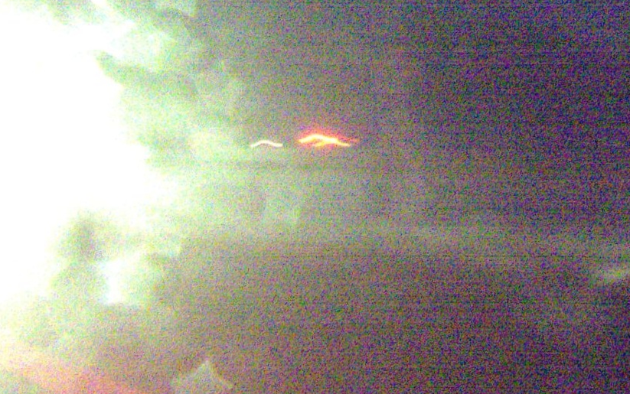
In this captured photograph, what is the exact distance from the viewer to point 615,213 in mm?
6777

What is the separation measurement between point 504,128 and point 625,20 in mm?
13083

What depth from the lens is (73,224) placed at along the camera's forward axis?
12748 millimetres

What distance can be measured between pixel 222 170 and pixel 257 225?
13.6m

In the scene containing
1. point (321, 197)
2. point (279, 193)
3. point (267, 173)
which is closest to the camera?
point (321, 197)

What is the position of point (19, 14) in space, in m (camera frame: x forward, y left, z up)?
(3.41, 1.24, 0.76)

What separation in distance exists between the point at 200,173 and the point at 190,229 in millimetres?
14371

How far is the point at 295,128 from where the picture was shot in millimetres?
2409

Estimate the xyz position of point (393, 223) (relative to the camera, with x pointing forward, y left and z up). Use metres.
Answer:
(11.31, -1.17, -0.39)

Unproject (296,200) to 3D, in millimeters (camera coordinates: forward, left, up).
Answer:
(15592, 351, -57)

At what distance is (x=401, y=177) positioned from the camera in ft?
63.3

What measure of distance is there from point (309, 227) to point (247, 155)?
13.4 meters

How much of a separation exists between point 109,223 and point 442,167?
338 inches

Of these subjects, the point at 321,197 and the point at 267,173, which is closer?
the point at 321,197

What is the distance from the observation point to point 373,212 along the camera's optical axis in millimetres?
12835

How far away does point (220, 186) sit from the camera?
1959cm

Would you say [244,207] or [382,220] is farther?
[244,207]

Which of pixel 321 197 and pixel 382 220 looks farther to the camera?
pixel 321 197

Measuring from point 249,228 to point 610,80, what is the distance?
42657 millimetres

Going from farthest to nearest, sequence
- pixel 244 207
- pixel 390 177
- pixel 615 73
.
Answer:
1. pixel 615 73
2. pixel 390 177
3. pixel 244 207

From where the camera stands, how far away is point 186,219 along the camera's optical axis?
12383 mm

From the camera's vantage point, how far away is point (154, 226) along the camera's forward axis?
478 inches

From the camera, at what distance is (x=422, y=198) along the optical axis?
1519 cm
